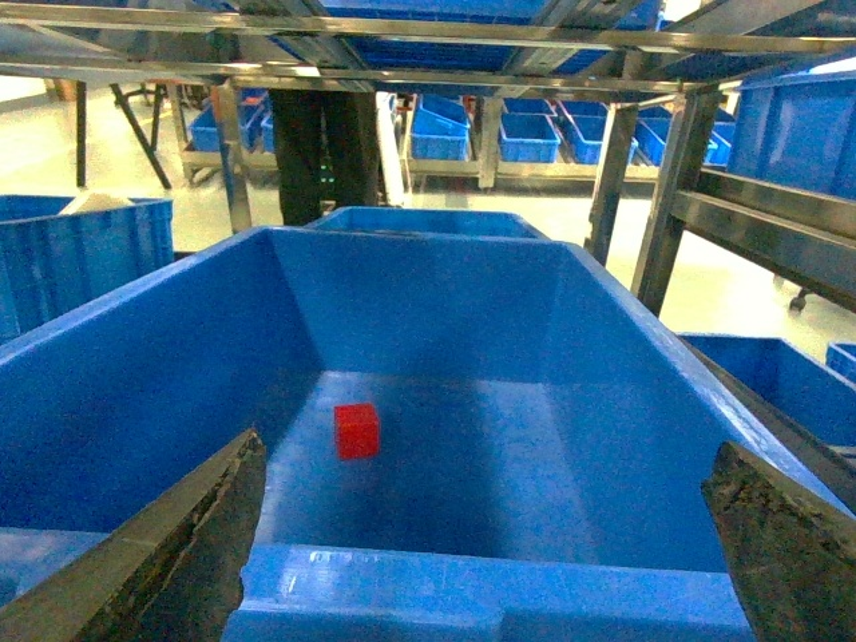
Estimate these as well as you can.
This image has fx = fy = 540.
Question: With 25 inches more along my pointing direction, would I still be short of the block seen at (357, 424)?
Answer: no

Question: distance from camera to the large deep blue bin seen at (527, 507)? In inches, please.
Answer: around 17.1 inches

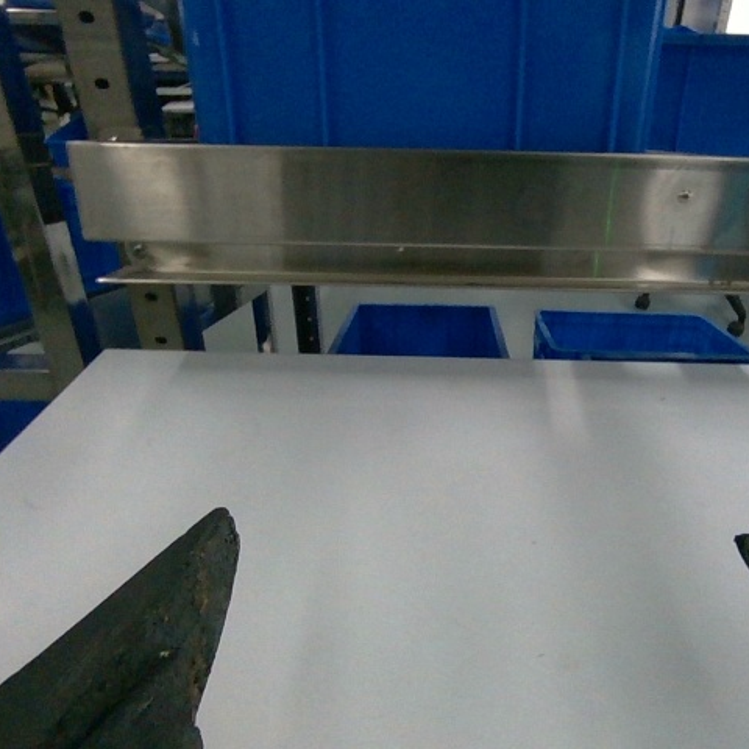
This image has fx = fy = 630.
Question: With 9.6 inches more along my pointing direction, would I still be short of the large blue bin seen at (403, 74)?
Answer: yes

